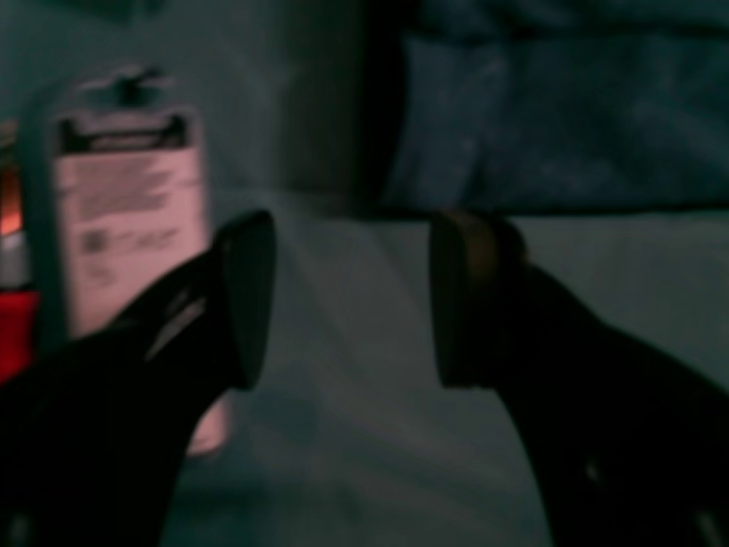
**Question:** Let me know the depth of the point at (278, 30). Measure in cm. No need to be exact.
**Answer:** 17 cm.

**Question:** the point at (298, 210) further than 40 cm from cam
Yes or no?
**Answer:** No.

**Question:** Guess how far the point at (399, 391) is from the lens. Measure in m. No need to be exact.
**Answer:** 0.18 m.

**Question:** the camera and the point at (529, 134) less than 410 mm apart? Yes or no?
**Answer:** Yes.

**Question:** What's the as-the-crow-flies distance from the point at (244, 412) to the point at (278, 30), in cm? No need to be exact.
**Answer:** 16 cm.

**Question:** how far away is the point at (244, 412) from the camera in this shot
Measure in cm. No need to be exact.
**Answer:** 17 cm.

